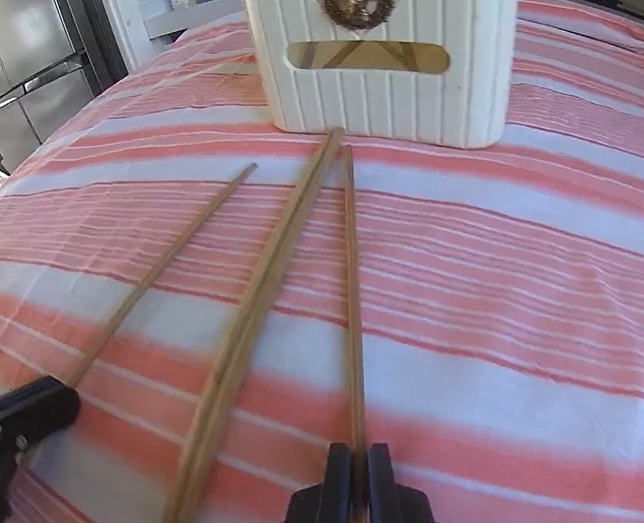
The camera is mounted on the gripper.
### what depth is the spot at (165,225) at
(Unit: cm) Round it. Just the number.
22

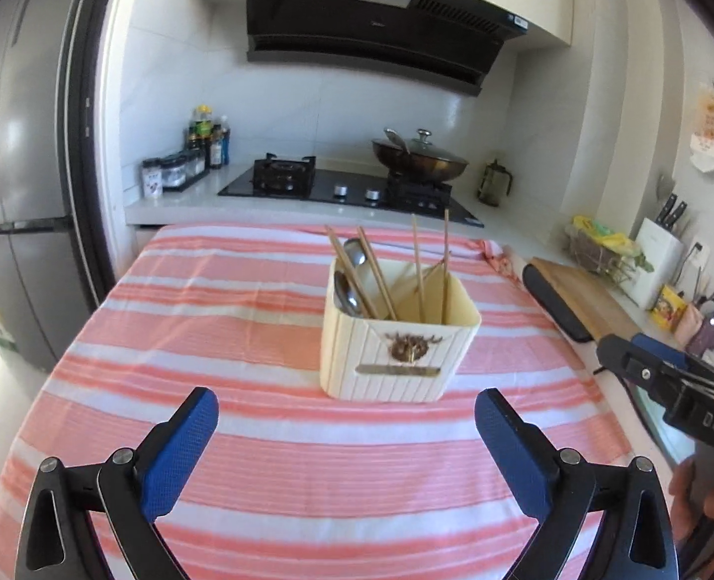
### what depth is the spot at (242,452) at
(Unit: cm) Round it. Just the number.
26

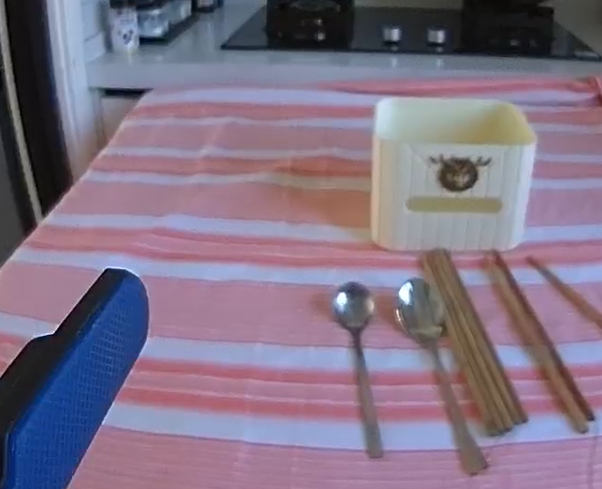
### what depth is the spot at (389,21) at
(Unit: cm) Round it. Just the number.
122

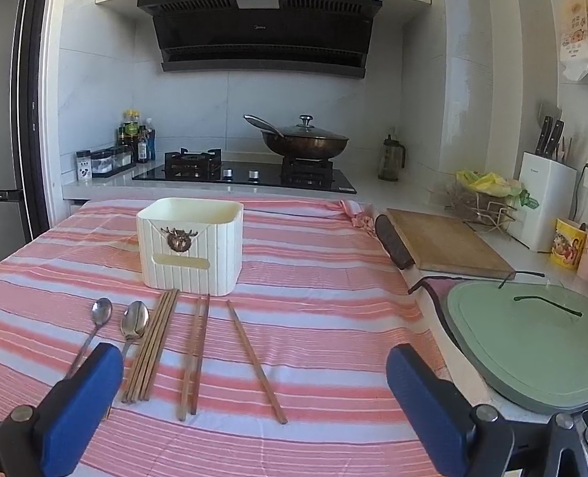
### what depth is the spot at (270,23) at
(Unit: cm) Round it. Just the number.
105

